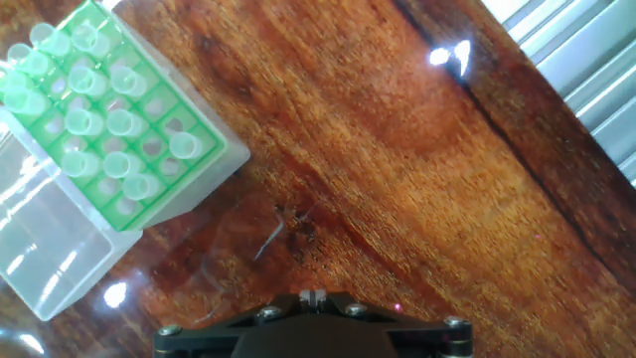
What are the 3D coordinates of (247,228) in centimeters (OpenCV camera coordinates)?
(-6.5, 4.7, 39.8)

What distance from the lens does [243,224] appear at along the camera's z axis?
398 mm

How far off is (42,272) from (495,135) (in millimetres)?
377

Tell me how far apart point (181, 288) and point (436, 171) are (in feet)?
0.816

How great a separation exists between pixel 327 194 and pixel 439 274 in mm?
121

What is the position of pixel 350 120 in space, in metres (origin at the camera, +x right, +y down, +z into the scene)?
(0.026, -0.048, 0.397)

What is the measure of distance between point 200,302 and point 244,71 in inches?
8.23

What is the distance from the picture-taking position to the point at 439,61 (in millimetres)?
396

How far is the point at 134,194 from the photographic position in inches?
10.07

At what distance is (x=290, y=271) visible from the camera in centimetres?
39.8

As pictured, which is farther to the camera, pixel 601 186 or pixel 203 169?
pixel 601 186

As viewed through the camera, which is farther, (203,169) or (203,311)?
(203,311)

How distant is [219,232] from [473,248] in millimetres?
225

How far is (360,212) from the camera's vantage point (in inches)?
15.63

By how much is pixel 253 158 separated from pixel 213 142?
5.14 inches

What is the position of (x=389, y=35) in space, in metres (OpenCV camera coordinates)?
(0.060, -0.123, 0.397)

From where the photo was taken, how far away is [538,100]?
0.396 m

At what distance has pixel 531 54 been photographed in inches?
15.68

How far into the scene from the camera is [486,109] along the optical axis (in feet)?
1.299

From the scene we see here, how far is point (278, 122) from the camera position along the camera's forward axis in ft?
1.306

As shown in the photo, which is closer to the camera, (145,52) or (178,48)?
(145,52)
